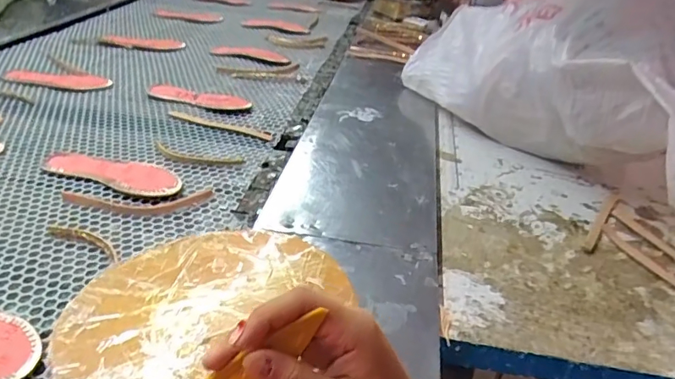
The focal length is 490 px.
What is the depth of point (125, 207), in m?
0.69
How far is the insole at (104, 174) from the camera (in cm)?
75.9
